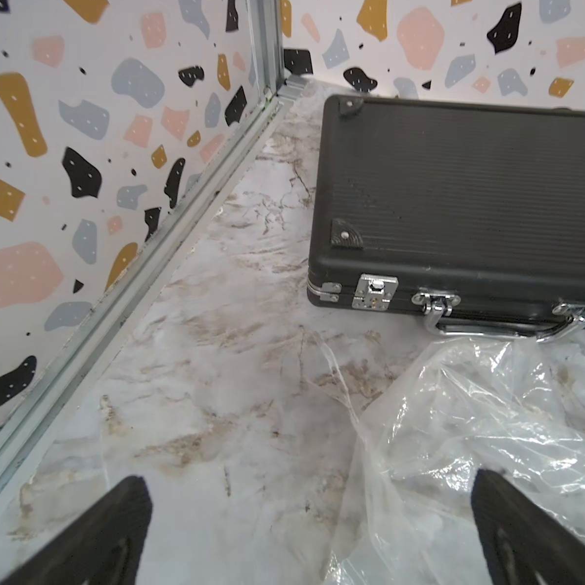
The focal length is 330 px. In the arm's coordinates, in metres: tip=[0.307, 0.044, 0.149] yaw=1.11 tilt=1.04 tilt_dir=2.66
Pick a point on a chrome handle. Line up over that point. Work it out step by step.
Chrome handle: pixel (582, 314)
Going straight down, the gripper lands at: (302, 510)
Error right in the picture ≈ 0.198 m
Error up in the picture ≈ 0.113 m
Picture right, in the arm's axes = (cos(yaw), sin(yaw)) = (cos(1.11), sin(1.11)) = (0.445, 0.896)
Picture up, in the arm's axes = (-sin(yaw), cos(yaw)) = (-0.896, 0.445)
Move = error right · picture right + error up · picture up = 0.198 · (0.445, 0.896) + 0.113 · (-0.896, 0.445) = (-0.013, 0.228) m
Goal = tip + move = (0.307, 0.044) + (-0.013, 0.228) = (0.294, 0.272) m
Distance to move = √((-0.013)² + 0.228²) = 0.228 m
Lined up before the move (within 0.02 m)? 0.228 ≥ 0.02, so no
